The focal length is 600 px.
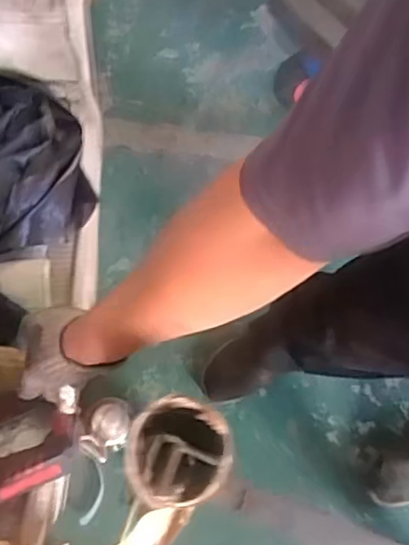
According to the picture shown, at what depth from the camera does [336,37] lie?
1.227 metres

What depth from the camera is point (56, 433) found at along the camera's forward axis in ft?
2.340

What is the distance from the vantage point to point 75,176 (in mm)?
1017

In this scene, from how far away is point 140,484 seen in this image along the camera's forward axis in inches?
19.16

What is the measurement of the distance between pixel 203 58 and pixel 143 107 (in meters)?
0.233

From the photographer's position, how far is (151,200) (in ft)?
4.830

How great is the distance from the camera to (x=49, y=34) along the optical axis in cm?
99.6

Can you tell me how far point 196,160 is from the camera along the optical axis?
1510mm

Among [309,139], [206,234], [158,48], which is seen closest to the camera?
[309,139]

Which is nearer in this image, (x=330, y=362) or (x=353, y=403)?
(x=330, y=362)

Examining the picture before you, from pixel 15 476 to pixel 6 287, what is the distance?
311 millimetres

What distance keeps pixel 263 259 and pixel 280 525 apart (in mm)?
442

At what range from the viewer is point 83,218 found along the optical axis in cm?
100.6

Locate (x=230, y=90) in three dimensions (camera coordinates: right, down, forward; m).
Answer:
(0.066, -0.491, 1.595)

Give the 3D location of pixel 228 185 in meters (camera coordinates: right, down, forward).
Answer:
(0.016, -0.066, 0.444)

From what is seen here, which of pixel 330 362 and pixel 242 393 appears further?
pixel 242 393

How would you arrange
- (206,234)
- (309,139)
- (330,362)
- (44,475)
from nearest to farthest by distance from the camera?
1. (309,139)
2. (206,234)
3. (44,475)
4. (330,362)

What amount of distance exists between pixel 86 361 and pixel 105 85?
113.0 centimetres

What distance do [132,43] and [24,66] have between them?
57.3 centimetres

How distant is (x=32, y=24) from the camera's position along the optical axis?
0.962 metres

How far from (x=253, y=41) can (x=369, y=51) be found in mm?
1471

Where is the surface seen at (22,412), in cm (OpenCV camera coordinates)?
(-22.2, 16.7, 73.2)

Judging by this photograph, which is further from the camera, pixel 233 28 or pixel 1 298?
pixel 233 28
